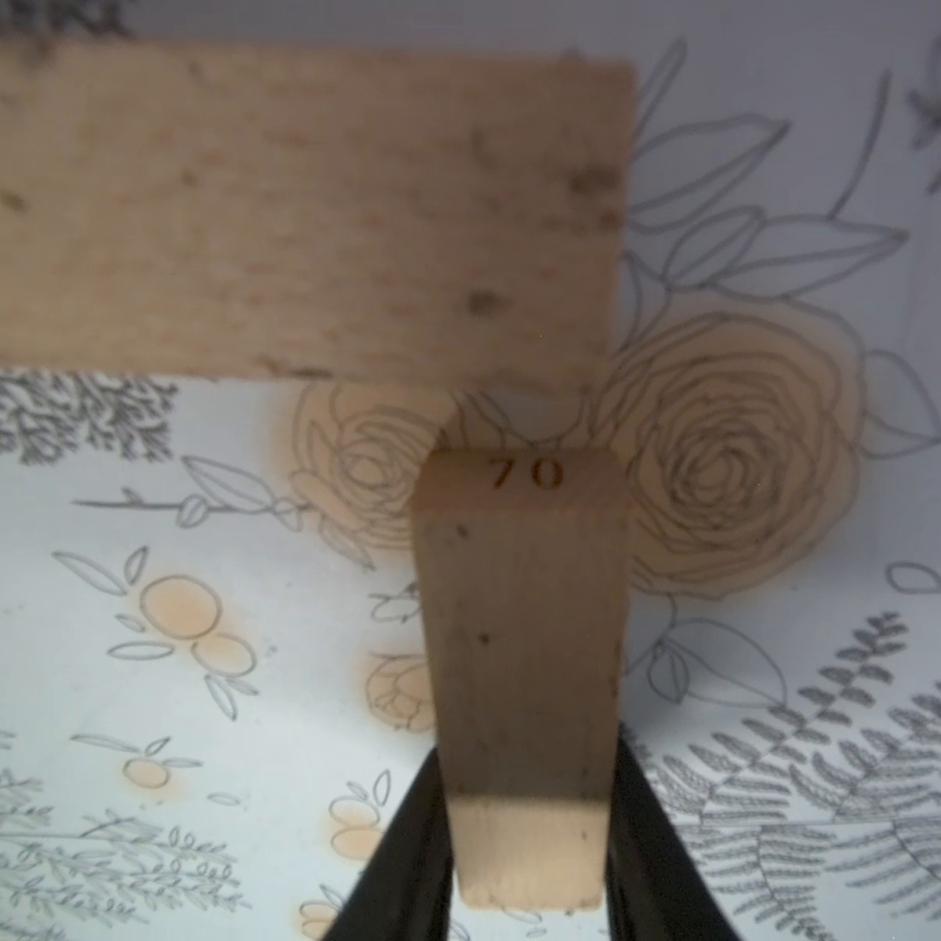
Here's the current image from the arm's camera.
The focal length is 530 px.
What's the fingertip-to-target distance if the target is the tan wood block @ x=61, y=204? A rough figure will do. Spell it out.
ninety-seven millimetres
